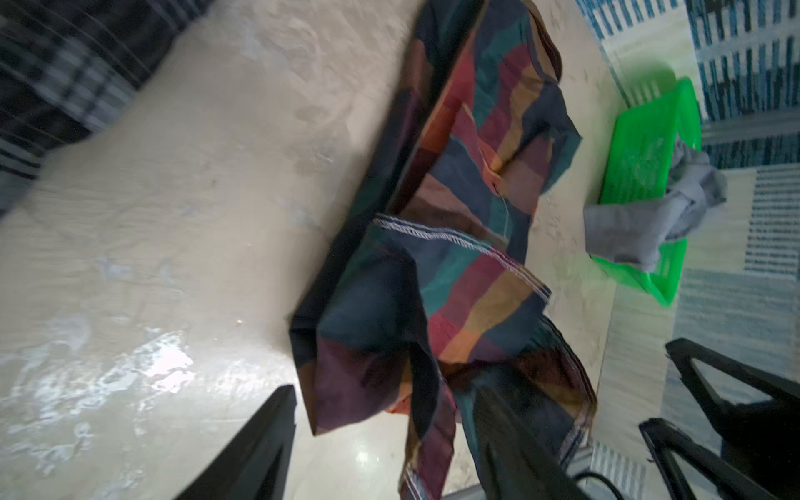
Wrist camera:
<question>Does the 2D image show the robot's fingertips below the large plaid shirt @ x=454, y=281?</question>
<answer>yes</answer>
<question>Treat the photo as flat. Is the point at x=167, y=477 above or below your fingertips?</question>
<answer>below</answer>
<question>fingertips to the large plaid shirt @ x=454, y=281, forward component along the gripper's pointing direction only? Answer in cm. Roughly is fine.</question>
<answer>14 cm</answer>
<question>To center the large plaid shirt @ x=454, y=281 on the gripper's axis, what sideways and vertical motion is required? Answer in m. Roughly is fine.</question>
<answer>0.06 m to the right, 0.05 m down</answer>
